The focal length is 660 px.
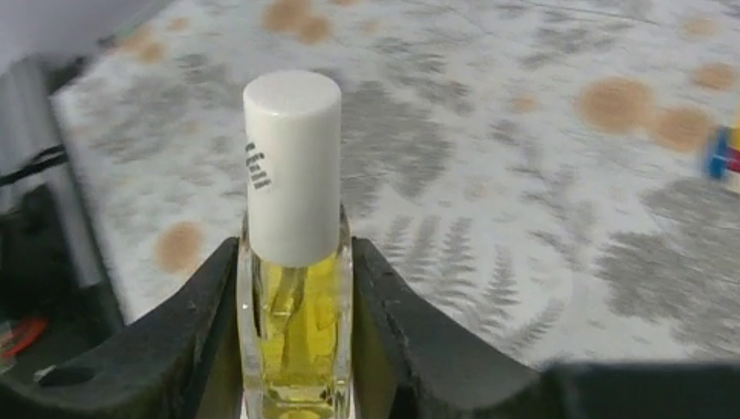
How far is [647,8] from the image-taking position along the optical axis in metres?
0.427

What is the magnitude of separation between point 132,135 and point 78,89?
0.367ft

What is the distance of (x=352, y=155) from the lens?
0.455m

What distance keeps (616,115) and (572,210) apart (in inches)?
2.61

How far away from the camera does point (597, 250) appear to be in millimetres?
368

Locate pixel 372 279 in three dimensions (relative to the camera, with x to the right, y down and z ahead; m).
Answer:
(0.000, 0.012, 0.115)

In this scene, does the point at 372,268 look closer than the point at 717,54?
Yes

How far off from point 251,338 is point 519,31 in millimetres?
387

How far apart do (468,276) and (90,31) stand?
53.1 cm

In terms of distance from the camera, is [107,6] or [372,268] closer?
[372,268]

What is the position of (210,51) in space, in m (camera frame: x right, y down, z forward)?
(-0.140, -0.139, 0.562)

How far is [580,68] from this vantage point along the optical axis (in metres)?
0.424

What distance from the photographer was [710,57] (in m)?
0.397

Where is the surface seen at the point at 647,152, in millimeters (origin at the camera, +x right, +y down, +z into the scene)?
(153, -33, 384)

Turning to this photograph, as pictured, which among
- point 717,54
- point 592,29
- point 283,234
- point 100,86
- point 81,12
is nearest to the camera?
point 283,234

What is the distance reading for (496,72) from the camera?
44.5cm

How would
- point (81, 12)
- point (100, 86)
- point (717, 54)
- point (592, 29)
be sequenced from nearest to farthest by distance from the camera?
point (717, 54), point (592, 29), point (100, 86), point (81, 12)

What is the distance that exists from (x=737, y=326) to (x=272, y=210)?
0.295m

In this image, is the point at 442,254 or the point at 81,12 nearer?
the point at 442,254

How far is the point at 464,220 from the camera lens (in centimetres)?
40.3

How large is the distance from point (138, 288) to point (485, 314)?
0.247 meters

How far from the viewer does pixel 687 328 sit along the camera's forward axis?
337 millimetres

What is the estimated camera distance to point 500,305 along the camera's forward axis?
372 millimetres
